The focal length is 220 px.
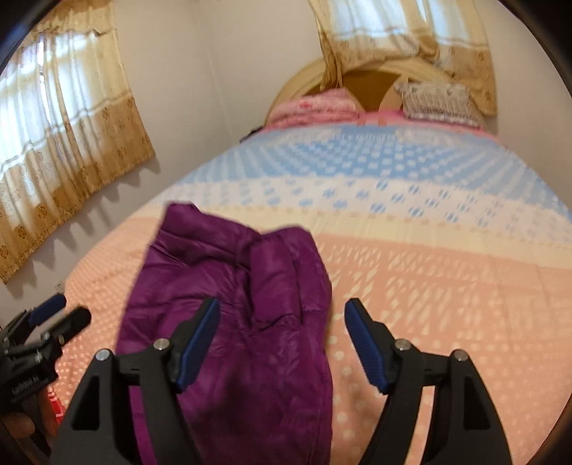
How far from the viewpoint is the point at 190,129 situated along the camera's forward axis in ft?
5.390

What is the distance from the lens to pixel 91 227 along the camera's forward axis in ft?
3.508

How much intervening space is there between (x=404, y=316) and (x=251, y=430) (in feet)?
0.550

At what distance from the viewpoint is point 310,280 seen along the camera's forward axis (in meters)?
0.194

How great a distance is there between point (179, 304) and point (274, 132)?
1.138 meters

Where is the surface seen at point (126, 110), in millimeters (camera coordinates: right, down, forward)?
(-1085, -940, 1046)

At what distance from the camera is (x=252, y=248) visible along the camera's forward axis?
23.7 centimetres

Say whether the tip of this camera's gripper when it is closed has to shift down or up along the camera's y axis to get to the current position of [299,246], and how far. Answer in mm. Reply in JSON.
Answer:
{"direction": "up", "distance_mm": 34}

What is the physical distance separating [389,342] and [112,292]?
38.1 cm

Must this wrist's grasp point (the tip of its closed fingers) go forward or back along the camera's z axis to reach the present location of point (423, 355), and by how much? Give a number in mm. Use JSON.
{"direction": "back", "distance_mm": 67}

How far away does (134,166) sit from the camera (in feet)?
4.103

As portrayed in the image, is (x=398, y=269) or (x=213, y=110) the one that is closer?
(x=398, y=269)

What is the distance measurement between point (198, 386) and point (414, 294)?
22.0cm

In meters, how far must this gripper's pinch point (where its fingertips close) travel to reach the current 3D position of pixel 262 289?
0.070

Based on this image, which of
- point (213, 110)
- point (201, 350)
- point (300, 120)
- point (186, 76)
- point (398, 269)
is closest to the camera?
point (201, 350)

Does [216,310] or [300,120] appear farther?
[300,120]

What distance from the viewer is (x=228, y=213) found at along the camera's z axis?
399 mm

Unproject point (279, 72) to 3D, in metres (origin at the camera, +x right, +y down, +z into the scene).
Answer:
(-0.008, -1.431, 1.424)

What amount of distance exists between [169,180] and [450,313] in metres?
1.886

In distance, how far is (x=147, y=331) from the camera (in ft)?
0.572

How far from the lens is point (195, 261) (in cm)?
23.7

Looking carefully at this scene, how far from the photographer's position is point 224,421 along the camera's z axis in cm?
10.6

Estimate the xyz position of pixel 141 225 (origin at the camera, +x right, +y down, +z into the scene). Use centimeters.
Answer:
(-34.7, -4.8, 47.1)

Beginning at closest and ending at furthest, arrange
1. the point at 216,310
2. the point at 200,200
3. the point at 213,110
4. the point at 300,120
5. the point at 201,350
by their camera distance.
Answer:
the point at 201,350 → the point at 216,310 → the point at 200,200 → the point at 300,120 → the point at 213,110

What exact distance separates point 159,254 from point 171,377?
21.3cm

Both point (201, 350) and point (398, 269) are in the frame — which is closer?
point (201, 350)

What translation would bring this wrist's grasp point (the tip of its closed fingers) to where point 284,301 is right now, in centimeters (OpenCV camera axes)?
(0.3, 1.1, 5.1)
